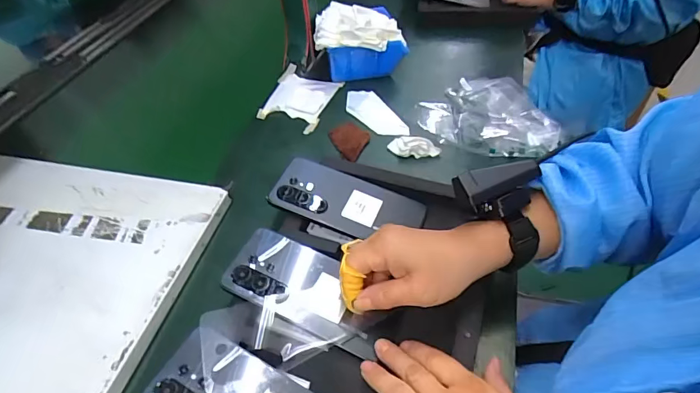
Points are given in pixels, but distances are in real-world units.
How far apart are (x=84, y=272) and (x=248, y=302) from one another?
0.196 metres

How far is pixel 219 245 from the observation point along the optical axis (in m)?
0.479

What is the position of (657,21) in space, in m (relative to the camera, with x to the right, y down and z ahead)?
(0.543, -0.310, 0.753)

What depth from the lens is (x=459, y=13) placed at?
0.828 metres

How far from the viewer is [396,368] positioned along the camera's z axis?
1.140 feet

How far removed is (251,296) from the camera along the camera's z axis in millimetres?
394

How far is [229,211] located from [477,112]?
0.388 metres

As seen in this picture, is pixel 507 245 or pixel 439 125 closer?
pixel 507 245

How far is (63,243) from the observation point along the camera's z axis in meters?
0.475

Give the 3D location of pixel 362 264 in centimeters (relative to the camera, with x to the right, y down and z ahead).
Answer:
(1.0, 5.8, 35.6)

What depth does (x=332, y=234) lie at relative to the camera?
46.9 centimetres

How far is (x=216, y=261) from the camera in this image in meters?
0.469

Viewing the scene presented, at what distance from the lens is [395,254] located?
0.344m

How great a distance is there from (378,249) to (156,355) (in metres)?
0.230

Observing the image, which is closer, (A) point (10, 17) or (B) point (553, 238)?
(B) point (553, 238)

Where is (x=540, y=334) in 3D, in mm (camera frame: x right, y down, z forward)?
(216, 156, 477)

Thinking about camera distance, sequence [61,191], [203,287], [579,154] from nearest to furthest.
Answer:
[579,154], [203,287], [61,191]

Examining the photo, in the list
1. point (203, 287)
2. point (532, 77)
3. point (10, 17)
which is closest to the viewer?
point (203, 287)

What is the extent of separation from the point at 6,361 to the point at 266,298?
0.244 metres

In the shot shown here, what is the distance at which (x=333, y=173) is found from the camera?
0.505 m

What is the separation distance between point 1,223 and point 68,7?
1.138 metres

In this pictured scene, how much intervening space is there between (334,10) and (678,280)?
612mm

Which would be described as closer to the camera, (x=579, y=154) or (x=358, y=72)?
(x=579, y=154)
